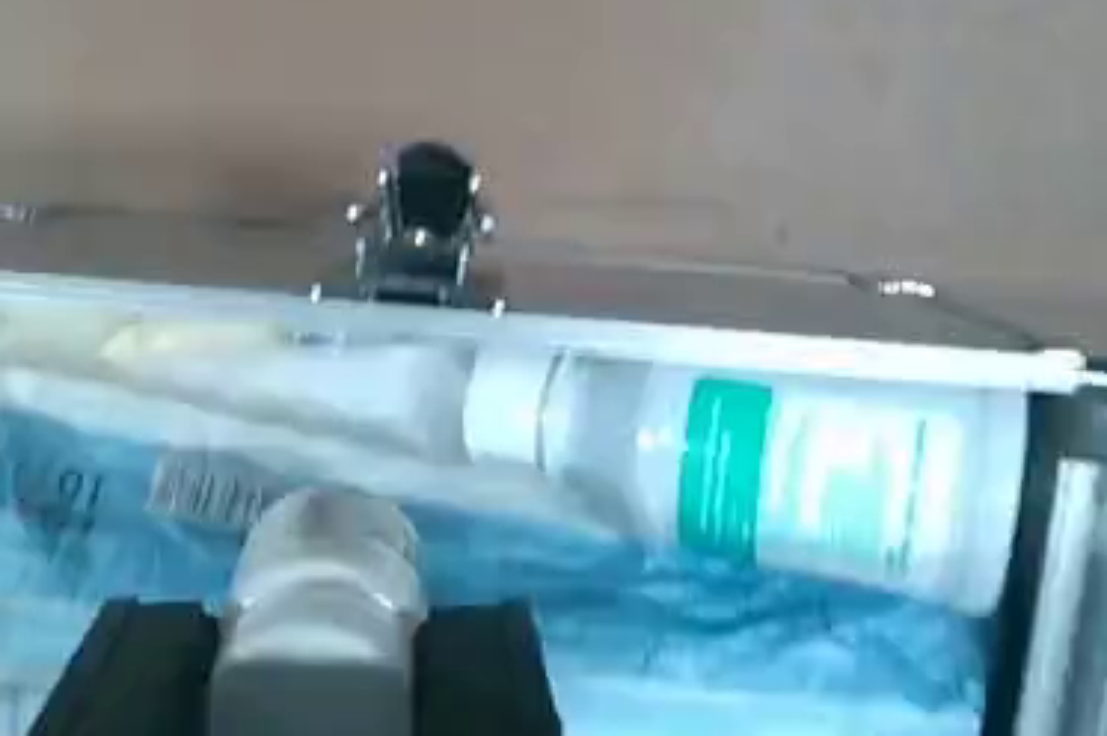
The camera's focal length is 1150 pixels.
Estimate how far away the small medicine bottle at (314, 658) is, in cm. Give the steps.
Actual size ≈ 2.1 cm
Edges: (219, 649), (411, 669)
Size in pixels = √((411 − 219)² + (669 − 649)²) = 193 px
Distance = focal length × actual size / size in pixels = 1150 × 2.1 / 193 = 12.5 cm
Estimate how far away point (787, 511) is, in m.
0.203
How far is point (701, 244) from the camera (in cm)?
30.2
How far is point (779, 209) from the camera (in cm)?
29.8
